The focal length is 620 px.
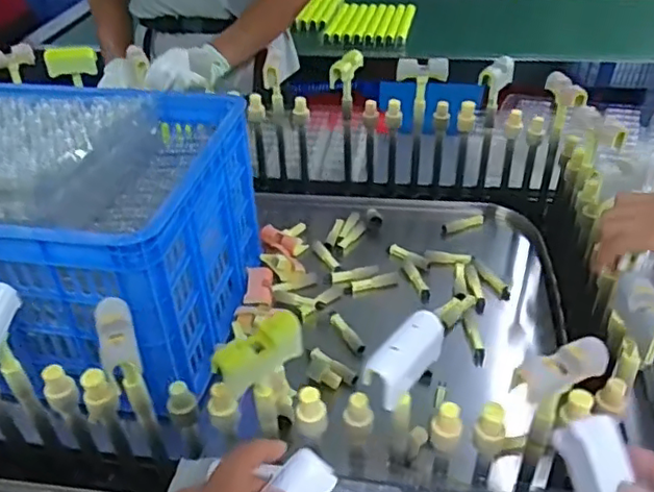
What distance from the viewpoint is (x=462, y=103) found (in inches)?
38.10

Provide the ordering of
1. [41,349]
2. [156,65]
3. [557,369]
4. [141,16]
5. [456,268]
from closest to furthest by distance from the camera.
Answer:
[557,369]
[41,349]
[456,268]
[156,65]
[141,16]

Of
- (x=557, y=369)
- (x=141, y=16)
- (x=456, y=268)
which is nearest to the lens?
(x=557, y=369)

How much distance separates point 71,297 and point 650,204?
1.894ft

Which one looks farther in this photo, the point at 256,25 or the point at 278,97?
the point at 256,25

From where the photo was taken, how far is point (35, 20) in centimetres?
238.3

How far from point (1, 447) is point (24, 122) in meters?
0.38

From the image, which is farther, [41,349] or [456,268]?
[456,268]

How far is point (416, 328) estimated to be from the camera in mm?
478

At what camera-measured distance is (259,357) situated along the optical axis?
0.49 m

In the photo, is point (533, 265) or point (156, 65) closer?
point (533, 265)

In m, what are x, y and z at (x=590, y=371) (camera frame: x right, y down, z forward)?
(0.198, 0.094, 0.461)

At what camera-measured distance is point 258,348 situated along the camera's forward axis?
487 millimetres

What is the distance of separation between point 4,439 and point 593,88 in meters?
2.16

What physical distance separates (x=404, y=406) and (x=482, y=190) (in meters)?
0.62

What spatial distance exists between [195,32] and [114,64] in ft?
0.64

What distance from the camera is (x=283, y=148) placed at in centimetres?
105.9

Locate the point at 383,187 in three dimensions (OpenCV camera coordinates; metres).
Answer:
(0.100, -0.104, 1.090)

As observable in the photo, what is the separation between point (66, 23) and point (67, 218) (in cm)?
183.6

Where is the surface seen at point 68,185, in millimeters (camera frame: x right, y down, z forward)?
(-271, -64, 644)

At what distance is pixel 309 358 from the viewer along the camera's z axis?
31.18 inches

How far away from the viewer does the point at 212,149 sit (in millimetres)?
723

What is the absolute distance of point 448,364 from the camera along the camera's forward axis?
2.589 ft
